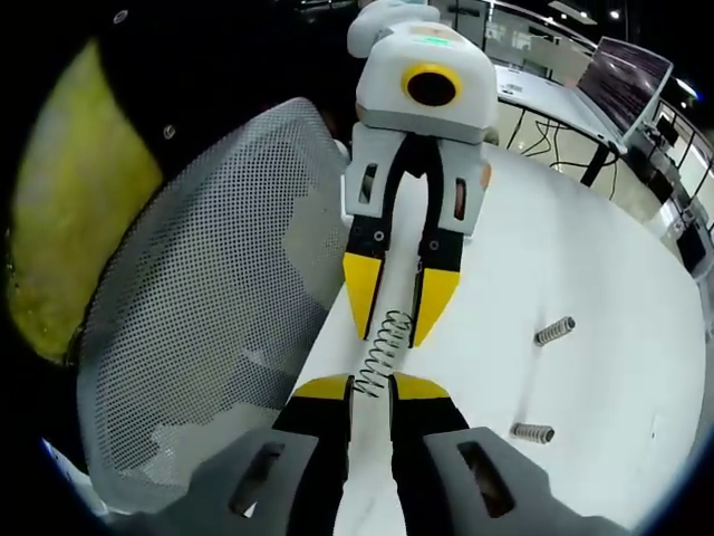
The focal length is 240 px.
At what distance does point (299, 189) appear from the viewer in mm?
216

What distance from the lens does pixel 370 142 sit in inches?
5.04

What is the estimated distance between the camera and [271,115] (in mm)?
165

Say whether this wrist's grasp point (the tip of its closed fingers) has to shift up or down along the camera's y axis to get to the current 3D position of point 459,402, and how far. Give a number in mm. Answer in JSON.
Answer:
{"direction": "down", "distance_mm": 57}

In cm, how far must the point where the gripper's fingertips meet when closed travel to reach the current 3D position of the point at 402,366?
8.8

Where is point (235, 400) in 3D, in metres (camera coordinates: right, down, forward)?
(-0.128, 0.125, 0.181)

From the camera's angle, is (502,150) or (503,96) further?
(502,150)

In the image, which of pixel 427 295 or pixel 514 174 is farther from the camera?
pixel 514 174

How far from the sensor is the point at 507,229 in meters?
0.27

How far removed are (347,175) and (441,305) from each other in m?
0.09

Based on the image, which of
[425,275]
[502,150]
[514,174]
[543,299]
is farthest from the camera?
[502,150]

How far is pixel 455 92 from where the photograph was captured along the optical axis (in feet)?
0.27

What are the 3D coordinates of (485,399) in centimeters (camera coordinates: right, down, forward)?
(11.2, 11.9, 18.0)

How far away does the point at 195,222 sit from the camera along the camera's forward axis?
14.9 centimetres

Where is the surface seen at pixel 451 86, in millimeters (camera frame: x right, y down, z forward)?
(39, -85, 78)

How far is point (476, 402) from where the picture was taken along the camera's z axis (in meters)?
0.18

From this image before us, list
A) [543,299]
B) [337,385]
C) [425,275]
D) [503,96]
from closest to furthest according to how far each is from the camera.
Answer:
[337,385], [425,275], [543,299], [503,96]

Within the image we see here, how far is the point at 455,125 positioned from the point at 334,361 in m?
0.21

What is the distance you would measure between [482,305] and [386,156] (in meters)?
0.18

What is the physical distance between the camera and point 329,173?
238 mm

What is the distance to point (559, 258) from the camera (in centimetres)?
24.5

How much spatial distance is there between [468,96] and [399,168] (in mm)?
64

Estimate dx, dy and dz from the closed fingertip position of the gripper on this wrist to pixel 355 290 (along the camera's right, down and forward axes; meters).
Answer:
(-0.010, -0.052, 0.004)

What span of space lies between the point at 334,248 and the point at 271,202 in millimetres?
96

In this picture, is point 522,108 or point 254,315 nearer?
point 254,315

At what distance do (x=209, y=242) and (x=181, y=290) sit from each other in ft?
0.15

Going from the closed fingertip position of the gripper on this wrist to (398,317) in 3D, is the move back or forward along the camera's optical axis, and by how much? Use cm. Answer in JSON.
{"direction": "forward", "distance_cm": 10.5}
